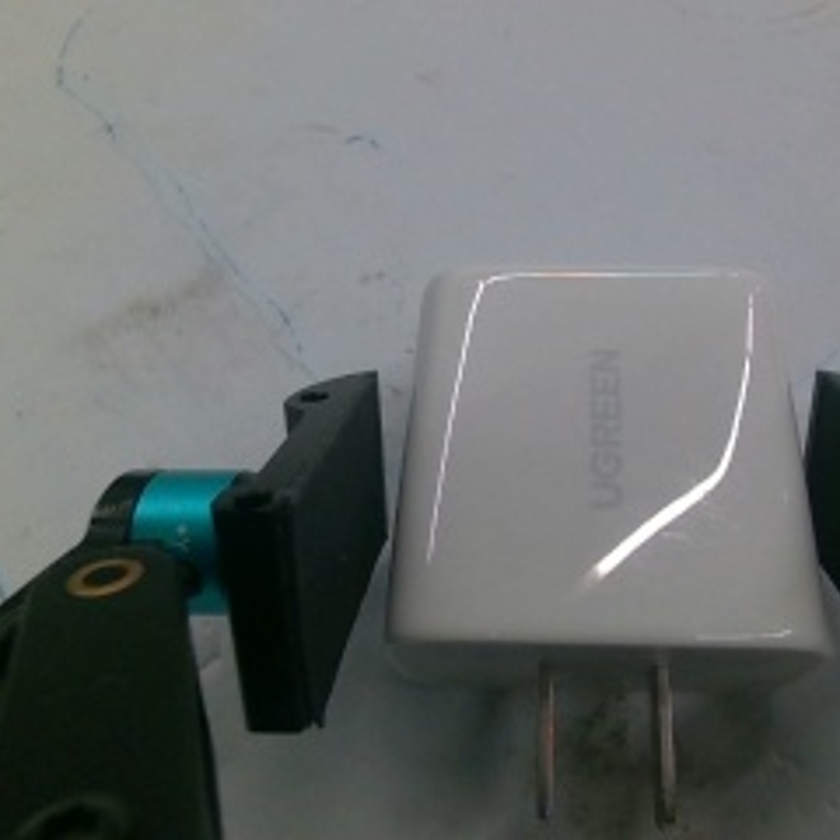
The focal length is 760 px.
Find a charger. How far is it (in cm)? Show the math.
Pixel: (607, 554)
Endpoints: (397, 546), (813, 546)
Apparent size = 813 - 397 = 416 px
Physical size: about 4.2 cm
Distance = focal length * physical size / apparent size = 760 * 4.2 / 416 = 7.7 cm
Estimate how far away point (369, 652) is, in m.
0.102
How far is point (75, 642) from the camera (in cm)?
5.6
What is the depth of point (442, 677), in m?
0.092
